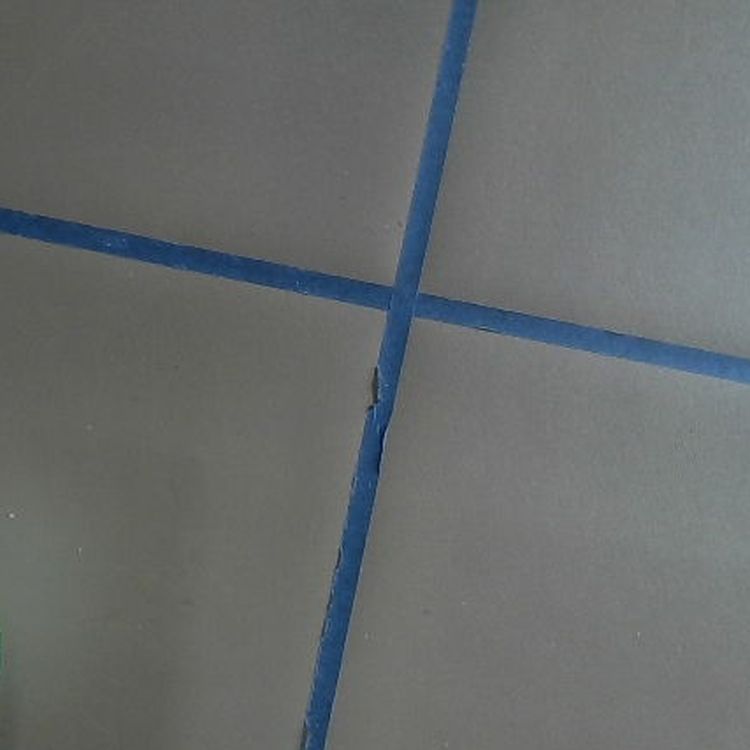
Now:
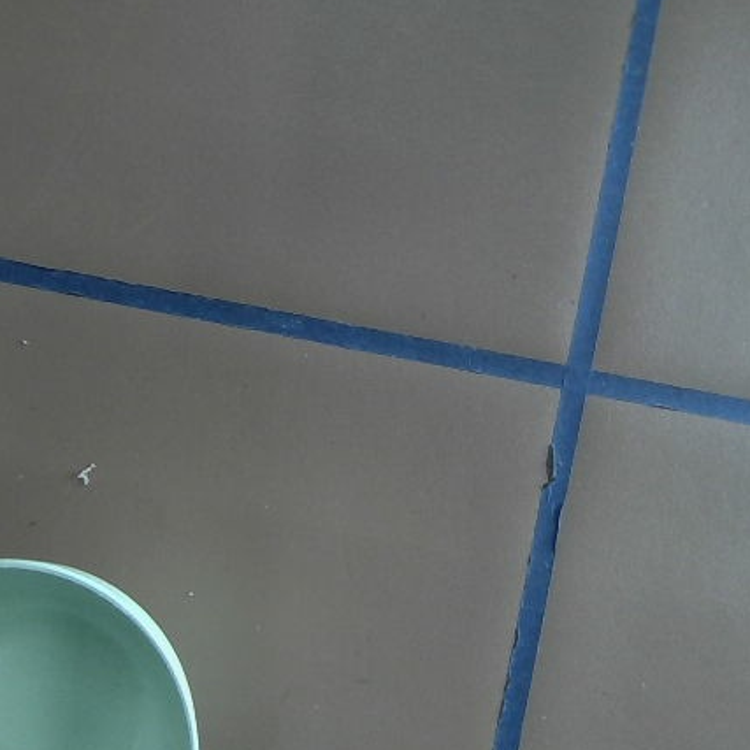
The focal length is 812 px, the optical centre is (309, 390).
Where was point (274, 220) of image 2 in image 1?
[99, 134]
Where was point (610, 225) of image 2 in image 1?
[438, 147]
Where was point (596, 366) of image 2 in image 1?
[422, 288]
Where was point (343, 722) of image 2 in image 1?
[167, 643]
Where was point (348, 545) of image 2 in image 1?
[173, 466]
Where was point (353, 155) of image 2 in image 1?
[181, 69]
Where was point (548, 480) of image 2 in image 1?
[374, 401]
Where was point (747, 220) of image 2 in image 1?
[574, 144]
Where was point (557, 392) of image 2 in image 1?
[384, 314]
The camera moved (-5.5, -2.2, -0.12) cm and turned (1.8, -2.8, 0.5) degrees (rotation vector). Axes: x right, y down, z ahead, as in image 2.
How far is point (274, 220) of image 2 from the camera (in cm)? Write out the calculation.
In image 1: (99, 134)
Lens distortion: small
Corrected for the turn = (99, 134) rotated by (-1.8, 2.8, -0.5) degrees = (141, 166)
Parallax in x = 141 - 274 = -133 px
Pixels from centre = 141 - 309 = -168 px
Depth = (focal length * move right - pixels from centre * move ahead) / parallax = (812 * (-5.5) - (-168) * (-0.12)) / (-133) = (-4466 - 20.16) / (-133) = -4486.16 / (-133) = 33.7 cm
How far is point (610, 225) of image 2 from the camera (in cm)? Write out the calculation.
In image 1: (438, 147)
Lens distortion: small
Corrected for the turn = (438, 147) rotated by (-1.8, 2.8, -0.5) degrees = (476, 171)
Parallax in x = 476 - 610 = -134 px
Pixels from centre = 476 - 309 = 167 px
Depth = (focal length * move right - pixels from centre * move ahead) / parallax = (812 * (-5.5) - 167 * (-0.12)) / (-134) = (-4466 - (-20.04)) / (-134) = -4445.96 / (-134) = 33.2 cm
